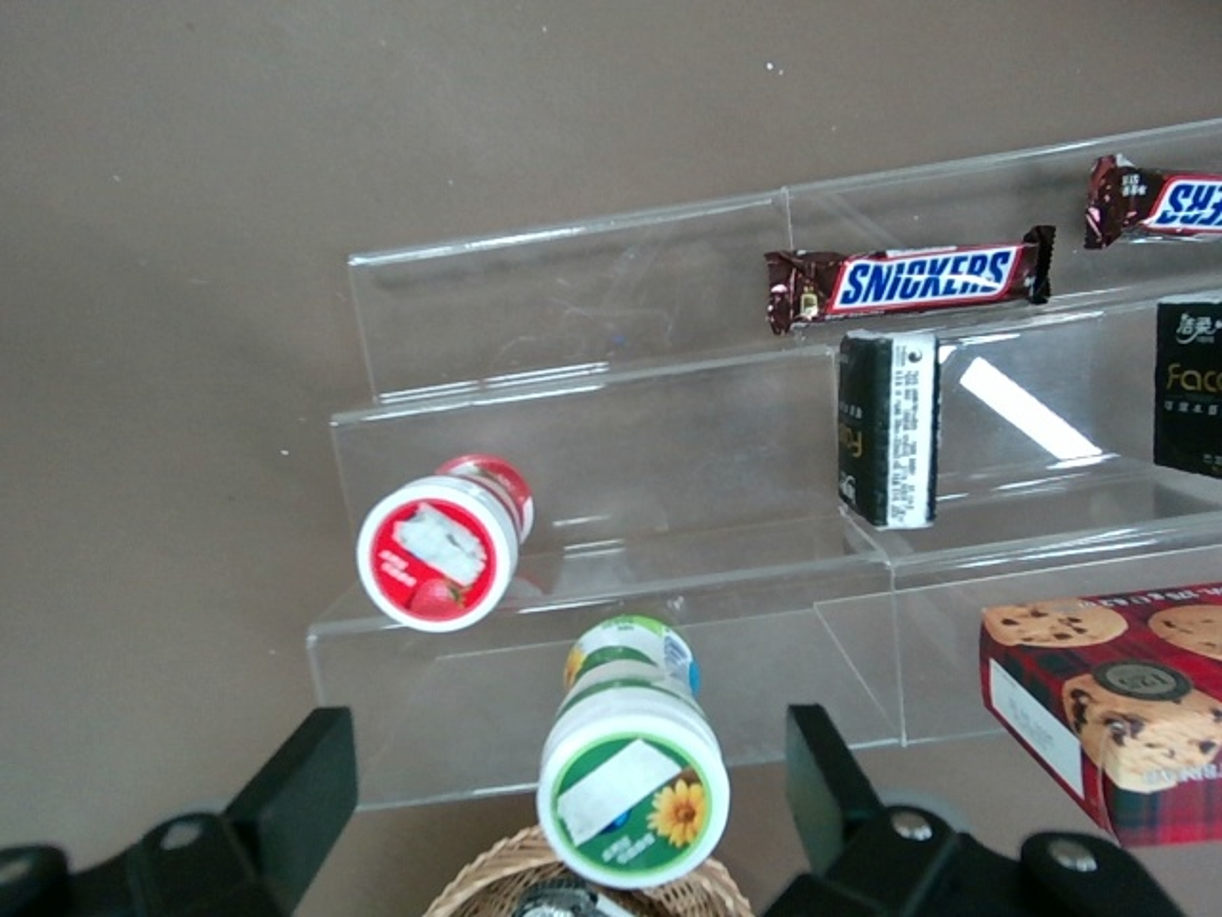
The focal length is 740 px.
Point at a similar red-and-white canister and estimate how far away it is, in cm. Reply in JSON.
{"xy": [440, 543], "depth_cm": 25.7}
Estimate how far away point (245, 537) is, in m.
0.435
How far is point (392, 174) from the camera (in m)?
0.404
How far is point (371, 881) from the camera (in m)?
0.467
